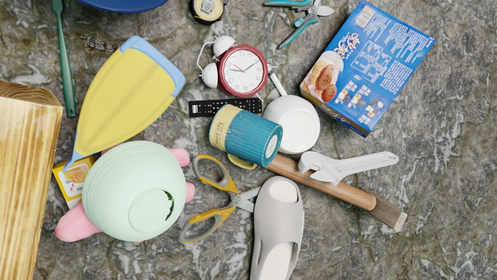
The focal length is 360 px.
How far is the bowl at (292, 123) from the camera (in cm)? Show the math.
Edge pixels: (281, 96), (306, 150)
True span across the view: about 11.4 cm
Apparent span = sqrt((306 - 281)^2 + (150 - 96)^2) = 60 px
Depth = focal length * true span / apparent span = 360 * 11.4 / 60 = 68.4 cm
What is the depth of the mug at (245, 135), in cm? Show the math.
Edge pixels: (212, 121), (278, 149)
True span across the view: about 12.9 cm
Apparent span = sqrt((278 - 212)^2 + (149 - 121)^2) = 72 px
Depth = focal length * true span / apparent span = 360 * 12.9 / 72 = 64.5 cm
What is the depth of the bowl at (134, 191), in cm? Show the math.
Edge pixels: (82, 191), (186, 191)
True span across the view: about 14.9 cm
Apparent span = 186 - 82 = 104 px
Depth = focal length * true span / apparent span = 360 * 14.9 / 104 = 51.6 cm
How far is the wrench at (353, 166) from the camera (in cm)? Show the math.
Edge pixels: (298, 163), (396, 163)
True span across the view: about 19.9 cm
Apparent span = 396 - 298 = 98 px
Depth = focal length * true span / apparent span = 360 * 19.9 / 98 = 73.1 cm
